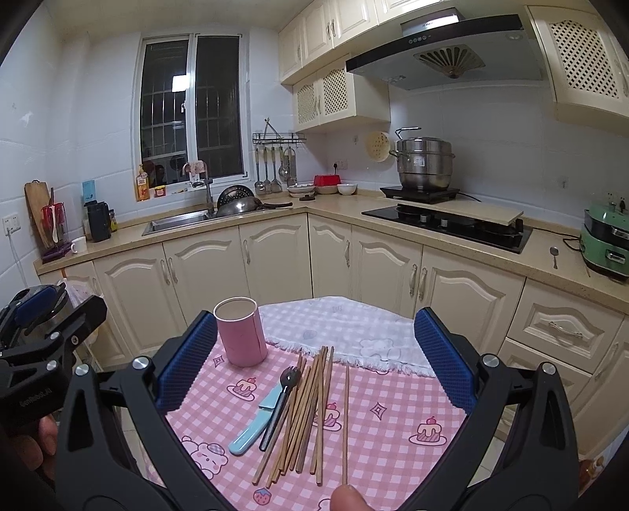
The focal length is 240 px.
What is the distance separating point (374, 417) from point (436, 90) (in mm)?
1535

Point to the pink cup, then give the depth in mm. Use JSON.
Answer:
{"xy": [241, 337], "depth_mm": 375}

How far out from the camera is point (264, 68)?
1597mm

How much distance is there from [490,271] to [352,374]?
556mm

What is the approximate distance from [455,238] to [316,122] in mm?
1316

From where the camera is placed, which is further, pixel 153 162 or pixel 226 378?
pixel 153 162

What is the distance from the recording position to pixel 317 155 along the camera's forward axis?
81.30 inches

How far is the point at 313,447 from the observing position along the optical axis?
239 millimetres

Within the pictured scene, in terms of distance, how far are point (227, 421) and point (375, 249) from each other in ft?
2.984

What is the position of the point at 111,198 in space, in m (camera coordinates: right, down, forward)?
(-1.431, -0.308, 1.226)

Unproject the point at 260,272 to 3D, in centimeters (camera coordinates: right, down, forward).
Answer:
(-33.0, 17.8, 140.6)

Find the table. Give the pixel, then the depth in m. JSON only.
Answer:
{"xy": [393, 424], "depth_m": 0.262}

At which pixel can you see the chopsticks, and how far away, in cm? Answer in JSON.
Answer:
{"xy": [310, 409], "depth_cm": 30.1}

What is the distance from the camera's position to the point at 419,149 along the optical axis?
0.968 metres

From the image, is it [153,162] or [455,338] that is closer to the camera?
[455,338]

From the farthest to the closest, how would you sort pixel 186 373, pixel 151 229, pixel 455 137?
1. pixel 151 229
2. pixel 455 137
3. pixel 186 373

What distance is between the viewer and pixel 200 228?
1.158 metres

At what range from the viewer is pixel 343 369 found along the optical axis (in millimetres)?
385

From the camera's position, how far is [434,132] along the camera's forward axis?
1205 mm

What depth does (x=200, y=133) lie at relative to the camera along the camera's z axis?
157.6 centimetres
